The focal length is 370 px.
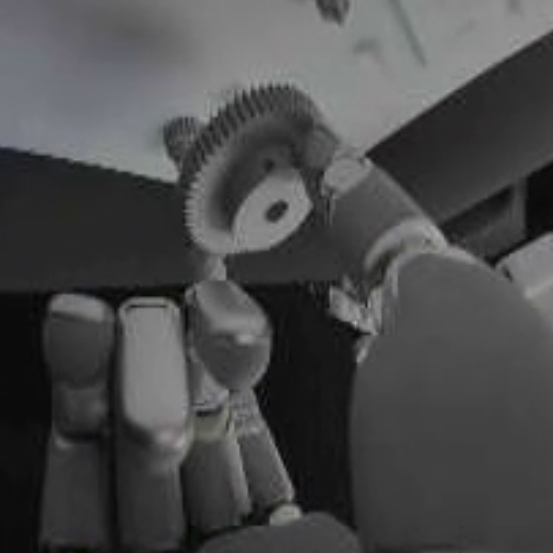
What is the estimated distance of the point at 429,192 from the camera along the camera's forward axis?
48.3 cm

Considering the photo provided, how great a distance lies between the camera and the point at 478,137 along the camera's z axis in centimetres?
37.2

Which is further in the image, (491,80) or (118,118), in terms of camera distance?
(491,80)

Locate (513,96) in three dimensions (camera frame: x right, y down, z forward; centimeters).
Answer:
(23.5, -15.0, 30.7)

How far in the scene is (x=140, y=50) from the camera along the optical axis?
0.145m

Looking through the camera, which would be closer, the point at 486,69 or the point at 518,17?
the point at 518,17

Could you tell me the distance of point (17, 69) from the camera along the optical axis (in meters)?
0.122

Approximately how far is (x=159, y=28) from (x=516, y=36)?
0.767ft

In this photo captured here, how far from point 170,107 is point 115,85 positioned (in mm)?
33

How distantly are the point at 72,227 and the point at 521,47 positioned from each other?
13.90 inches

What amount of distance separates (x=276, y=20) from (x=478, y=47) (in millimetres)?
150

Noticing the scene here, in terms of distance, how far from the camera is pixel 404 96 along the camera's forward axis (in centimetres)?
25.0

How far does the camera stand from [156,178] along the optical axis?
24.2 cm

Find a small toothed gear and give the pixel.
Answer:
[254,189]

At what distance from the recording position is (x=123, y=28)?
13.2cm

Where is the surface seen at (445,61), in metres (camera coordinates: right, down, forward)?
(0.113, -0.120, 0.220)

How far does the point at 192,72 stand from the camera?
0.551 ft

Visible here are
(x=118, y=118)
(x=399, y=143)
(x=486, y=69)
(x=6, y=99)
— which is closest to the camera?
(x=6, y=99)
